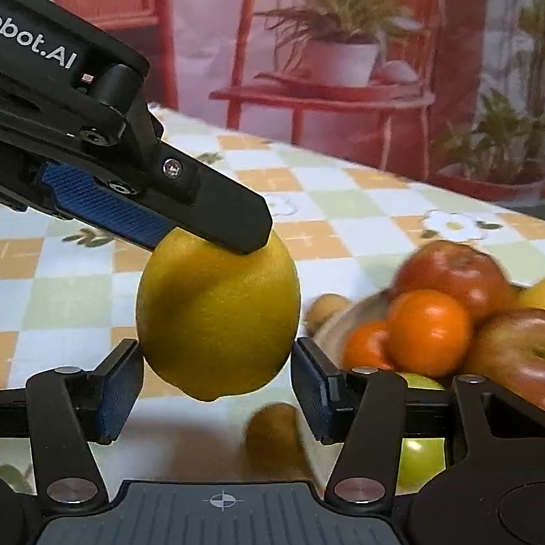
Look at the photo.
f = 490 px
[request] Please check if the large lemon at <219, 314>'s width goes beyond 2 centimeters. Write 1 for yes and 0 for no.
[reply] 1
[request] Is the large lemon at <219, 314> nearer to the camera than the bowl at <364, 311>, or the other way round?
[reply] The large lemon
[request] distance camera the red apple at <525, 349>
Roughly is fine.
[reply] 16 centimeters
